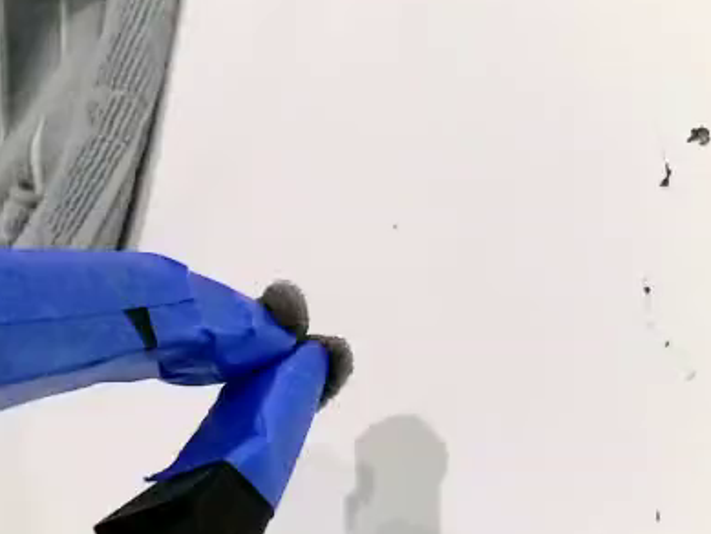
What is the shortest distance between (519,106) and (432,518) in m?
0.088

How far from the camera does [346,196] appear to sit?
0.671 feet

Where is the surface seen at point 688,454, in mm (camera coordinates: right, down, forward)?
(52, 29, 127)

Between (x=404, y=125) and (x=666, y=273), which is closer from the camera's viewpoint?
(x=666, y=273)

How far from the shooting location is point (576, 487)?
0.450 feet

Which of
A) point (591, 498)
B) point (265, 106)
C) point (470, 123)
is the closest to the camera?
point (591, 498)

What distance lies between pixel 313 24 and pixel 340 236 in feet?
0.255

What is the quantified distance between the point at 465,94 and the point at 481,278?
0.161ft

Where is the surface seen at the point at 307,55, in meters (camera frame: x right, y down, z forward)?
(-0.014, -0.061, 0.239)

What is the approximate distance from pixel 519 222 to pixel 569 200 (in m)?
0.011

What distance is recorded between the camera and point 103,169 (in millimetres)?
278

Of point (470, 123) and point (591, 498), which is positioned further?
point (470, 123)

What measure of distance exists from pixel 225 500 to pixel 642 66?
11.7 centimetres

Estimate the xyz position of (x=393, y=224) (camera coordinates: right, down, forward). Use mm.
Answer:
(9, -10, 190)

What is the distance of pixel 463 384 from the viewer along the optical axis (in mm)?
160

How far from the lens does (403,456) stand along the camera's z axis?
16.3 cm

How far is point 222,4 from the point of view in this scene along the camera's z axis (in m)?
0.287

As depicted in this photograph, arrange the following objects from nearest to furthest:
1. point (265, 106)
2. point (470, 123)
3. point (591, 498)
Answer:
point (591, 498)
point (470, 123)
point (265, 106)

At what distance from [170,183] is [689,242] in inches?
6.63

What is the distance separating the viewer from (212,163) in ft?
0.818

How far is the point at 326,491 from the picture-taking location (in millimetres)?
172

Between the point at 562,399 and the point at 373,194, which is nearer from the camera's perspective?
the point at 562,399

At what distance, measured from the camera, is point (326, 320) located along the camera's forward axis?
192mm
